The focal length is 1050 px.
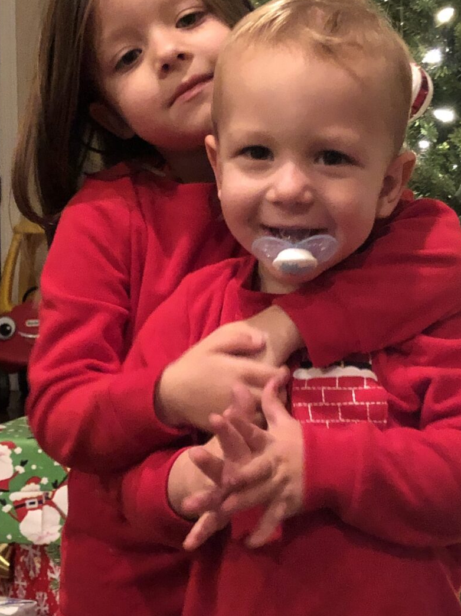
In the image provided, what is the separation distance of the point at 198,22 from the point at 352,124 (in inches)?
10.5

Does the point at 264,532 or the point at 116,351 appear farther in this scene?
the point at 116,351

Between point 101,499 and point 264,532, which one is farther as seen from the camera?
point 101,499

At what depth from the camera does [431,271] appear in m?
0.73

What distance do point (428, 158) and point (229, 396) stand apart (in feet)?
2.91

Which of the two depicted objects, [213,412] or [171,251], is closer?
[213,412]

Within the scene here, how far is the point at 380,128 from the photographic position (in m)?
0.71

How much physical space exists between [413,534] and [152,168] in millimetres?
425

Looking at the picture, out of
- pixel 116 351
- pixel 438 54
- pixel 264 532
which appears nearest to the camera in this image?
pixel 264 532

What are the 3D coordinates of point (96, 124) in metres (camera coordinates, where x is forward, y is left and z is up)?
(0.98, 0.12, 0.17)

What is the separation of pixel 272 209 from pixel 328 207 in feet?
0.12

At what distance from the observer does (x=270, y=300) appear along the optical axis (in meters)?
0.76

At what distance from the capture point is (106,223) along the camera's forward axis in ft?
2.85

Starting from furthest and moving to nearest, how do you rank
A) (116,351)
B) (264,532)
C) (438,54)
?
(438,54) > (116,351) > (264,532)

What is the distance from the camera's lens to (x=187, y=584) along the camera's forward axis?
0.84 metres

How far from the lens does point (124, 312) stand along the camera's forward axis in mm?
836

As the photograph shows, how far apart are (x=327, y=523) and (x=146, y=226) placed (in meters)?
0.31

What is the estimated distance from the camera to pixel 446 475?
660mm

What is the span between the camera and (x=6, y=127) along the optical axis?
4.66m

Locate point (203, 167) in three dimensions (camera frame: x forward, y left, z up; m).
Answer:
(0.95, 0.02, 0.13)

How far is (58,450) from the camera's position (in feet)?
2.50

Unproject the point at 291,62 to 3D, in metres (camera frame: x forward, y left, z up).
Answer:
(0.69, -0.04, 0.16)

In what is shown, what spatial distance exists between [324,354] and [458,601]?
20 centimetres
